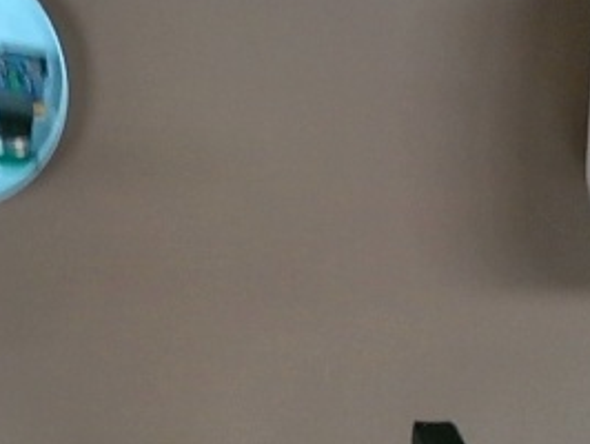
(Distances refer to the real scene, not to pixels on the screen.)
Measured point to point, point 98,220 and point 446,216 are 9.8 inches apart.
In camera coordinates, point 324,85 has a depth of 22.8 inches.
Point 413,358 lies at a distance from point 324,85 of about 8.7 inches.
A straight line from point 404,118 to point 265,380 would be 9.0 inches long.
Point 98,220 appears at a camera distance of 24.2 inches.
